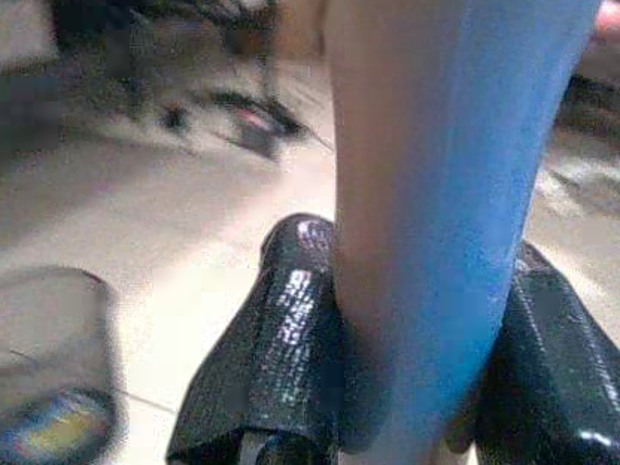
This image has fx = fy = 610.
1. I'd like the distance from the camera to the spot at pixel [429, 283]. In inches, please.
2.4 in.
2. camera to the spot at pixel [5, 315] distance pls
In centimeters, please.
93.8 cm.
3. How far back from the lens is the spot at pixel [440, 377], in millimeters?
68 mm.
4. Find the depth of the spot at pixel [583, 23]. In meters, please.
0.065 m.
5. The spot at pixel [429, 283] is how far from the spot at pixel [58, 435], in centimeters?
93.0 cm.
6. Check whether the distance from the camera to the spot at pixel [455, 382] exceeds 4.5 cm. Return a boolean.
True
